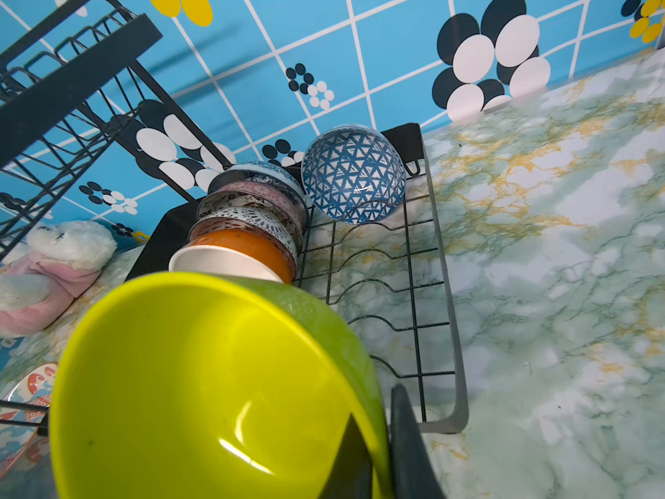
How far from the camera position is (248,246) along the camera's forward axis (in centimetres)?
26.6

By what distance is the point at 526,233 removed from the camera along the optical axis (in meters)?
0.25

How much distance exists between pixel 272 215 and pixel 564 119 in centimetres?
36.4

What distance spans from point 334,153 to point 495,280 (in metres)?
0.20

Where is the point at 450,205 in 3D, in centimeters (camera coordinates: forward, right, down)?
(31.3, 14.1, -4.9)

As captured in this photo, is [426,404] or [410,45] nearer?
[426,404]

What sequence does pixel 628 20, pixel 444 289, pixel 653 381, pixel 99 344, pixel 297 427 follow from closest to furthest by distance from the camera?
1. pixel 99 344
2. pixel 297 427
3. pixel 653 381
4. pixel 444 289
5. pixel 628 20

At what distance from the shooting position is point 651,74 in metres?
0.28

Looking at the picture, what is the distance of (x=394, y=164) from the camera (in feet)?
0.96

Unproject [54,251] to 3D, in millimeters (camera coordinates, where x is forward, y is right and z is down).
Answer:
(560, -479, 3)

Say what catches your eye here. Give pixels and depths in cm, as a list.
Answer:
- lime green bowl (213, 389): 12.9 cm

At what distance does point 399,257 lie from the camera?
29.7 cm

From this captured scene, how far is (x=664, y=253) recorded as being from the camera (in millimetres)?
189

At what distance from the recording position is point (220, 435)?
0.13 meters

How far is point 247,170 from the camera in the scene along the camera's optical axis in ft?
1.03

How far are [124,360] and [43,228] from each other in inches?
25.99

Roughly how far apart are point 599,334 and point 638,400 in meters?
0.04

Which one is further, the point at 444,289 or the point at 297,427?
the point at 444,289
